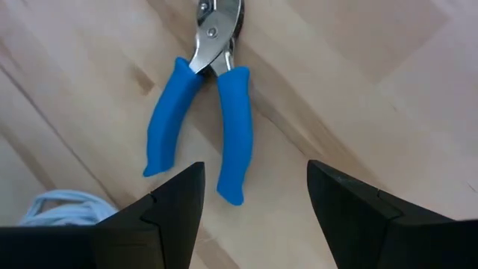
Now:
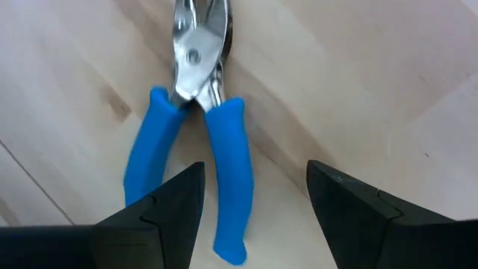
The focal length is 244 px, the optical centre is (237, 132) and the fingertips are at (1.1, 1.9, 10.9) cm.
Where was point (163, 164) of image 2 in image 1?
[178, 125]
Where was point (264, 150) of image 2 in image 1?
[264, 112]
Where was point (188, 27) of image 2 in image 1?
[209, 10]
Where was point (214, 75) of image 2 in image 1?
[227, 46]
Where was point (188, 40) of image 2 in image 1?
[208, 21]
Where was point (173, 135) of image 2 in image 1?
[190, 99]
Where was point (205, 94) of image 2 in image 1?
[219, 61]
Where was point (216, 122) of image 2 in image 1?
[226, 84]
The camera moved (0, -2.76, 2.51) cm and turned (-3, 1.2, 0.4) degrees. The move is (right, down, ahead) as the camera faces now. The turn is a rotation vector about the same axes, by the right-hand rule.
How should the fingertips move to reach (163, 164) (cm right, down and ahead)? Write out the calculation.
In image 1: (178, 125)
Lens distortion: small
With the camera's turn undone = (178, 125) rotated by (3, -1.2, -0.4) degrees = (172, 113)
Shift in y = 113 − 164 = -51 px
Pixels from centre = 113 − 132 = -19 px
Depth = (focal length × move down − pixels from centre × move ahead) ÷ shift = (244 × (-2.76) − (-19) × 2.51) ÷ (-51) = (-673.44 − (-47.69)) ÷ (-51) = -625.75 ÷ (-51) = 12.3 cm
Right of the camera = (x − centre x) × depth ÷ focal length = (163 − 237) × 12.3 ÷ 244 = -3.7 cm
Down from the camera = (y − centre y) × depth ÷ focal length = (164 − 132) × 12.3 ÷ 244 = 1.6 cm
From the fingertips = (right, down, depth) − fingertips = (-3.7, 1.6, 12.3) − (1.1, 1.9, 10.9) = (-4.8, -0.3, 1.4) cm
Would the fingertips close on that exact spot? maybe
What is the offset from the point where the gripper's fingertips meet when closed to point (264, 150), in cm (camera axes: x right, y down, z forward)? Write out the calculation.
In image 1: (264, 112)
Lens distortion: small
With the camera's turn undone = (264, 112) rotated by (3, -1.2, -0.4) degrees = (259, 99)
Shift in y = 99 − 150 = -51 px
Pixels from centre = 99 − 132 = -33 px
Depth = (focal length × move down − pixels from centre × move ahead) ÷ shift = (244 × (-2.76) − (-33) × 2.51) ÷ (-51) = (-673.44 − (-82.83)) ÷ (-51) = -590.61 ÷ (-51) = 11.6 cm
Right of the camera = (x − centre x) × depth ÷ focal length = (264 − 237) × 11.6 ÷ 244 = 1.3 cm
Down from the camera = (y − centre y) × depth ÷ focal length = (150 − 132) × 11.6 ÷ 244 = 0.9 cm
From the fingertips = (right, down, depth) − fingertips = (1.3, 0.9, 11.6) − (1.1, 1.9, 10.9) = (0.2, -1.0, 0.7) cm
Would the fingertips close on that exact spot? maybe
